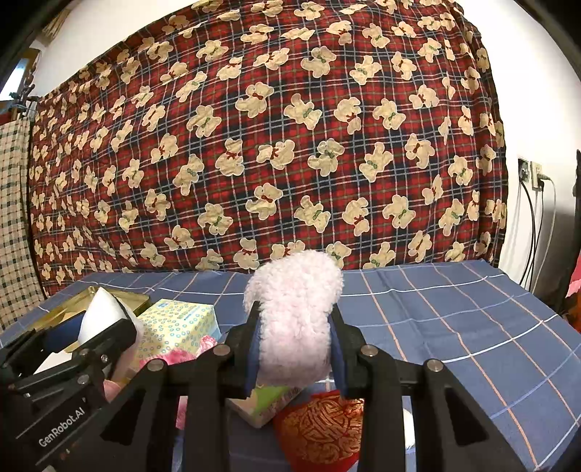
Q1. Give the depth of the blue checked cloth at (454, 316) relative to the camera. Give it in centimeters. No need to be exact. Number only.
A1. 26

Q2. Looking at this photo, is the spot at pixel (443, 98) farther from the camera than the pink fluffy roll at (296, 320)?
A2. yes

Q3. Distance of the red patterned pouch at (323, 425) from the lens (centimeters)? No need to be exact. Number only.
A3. 11

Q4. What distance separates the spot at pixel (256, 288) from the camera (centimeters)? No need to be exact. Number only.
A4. 12

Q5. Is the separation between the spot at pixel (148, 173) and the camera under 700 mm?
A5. yes

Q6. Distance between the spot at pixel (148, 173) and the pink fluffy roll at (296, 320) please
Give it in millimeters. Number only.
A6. 482

